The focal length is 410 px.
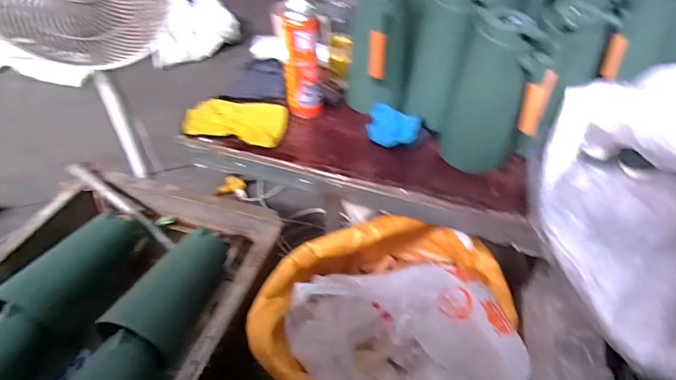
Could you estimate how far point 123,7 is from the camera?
0.904 meters

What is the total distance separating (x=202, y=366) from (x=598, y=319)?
0.619 meters

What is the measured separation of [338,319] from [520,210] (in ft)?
1.204

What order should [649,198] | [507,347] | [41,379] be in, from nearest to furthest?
[507,347] < [649,198] < [41,379]

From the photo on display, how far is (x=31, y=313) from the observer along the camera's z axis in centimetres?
76.9

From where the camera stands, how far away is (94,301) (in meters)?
0.887

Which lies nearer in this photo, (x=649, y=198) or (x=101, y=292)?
(x=649, y=198)

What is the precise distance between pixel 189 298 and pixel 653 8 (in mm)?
1016

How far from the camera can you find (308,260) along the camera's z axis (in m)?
0.769

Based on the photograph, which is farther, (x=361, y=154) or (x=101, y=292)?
(x=101, y=292)

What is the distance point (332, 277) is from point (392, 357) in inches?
6.66

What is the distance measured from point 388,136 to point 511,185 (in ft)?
0.821

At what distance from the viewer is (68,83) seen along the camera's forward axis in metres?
2.416

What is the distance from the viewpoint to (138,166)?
1253mm

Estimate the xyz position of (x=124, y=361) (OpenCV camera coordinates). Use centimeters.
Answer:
(-34.5, 28.0, 69.3)

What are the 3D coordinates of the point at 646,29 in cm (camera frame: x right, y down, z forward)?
(58.5, -30.4, 75.5)

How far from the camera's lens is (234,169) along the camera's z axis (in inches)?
32.69

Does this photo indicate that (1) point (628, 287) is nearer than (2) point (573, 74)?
Yes

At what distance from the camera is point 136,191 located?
3.305 ft

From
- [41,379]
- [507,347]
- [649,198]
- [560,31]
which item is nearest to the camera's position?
[507,347]

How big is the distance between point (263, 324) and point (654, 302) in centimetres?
61.1

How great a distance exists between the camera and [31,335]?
2.571ft

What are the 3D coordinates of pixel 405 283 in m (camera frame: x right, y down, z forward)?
(0.117, 0.161, 0.696)
